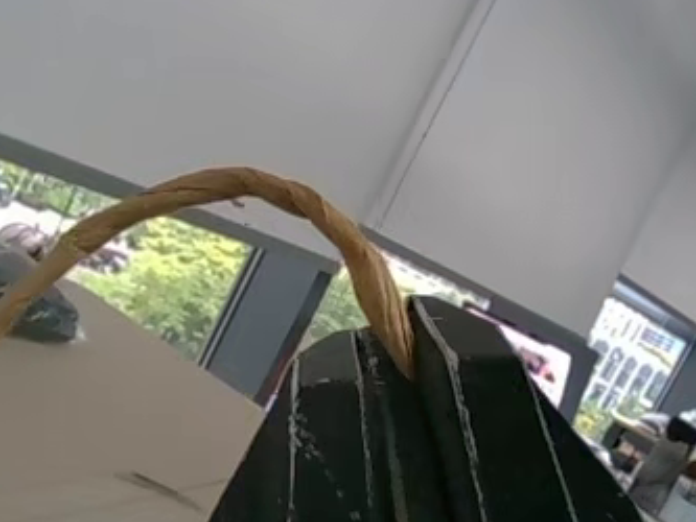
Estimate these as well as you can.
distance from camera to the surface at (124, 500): 45.5 centimeters
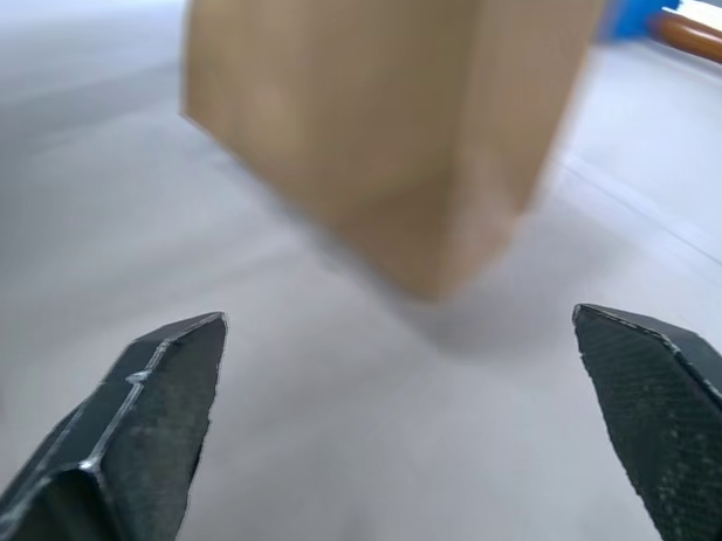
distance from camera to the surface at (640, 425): 7.8 centimeters
